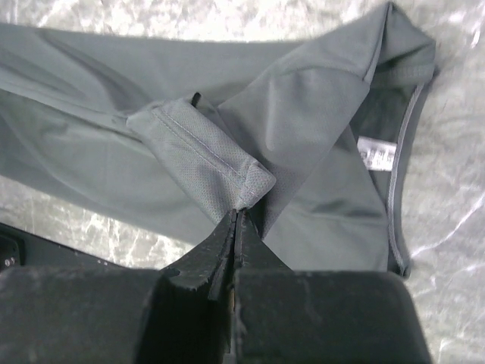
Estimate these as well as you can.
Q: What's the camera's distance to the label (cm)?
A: 24.3
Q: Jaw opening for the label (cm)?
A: 2.7
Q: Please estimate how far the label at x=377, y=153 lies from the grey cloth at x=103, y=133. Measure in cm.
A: 29.2
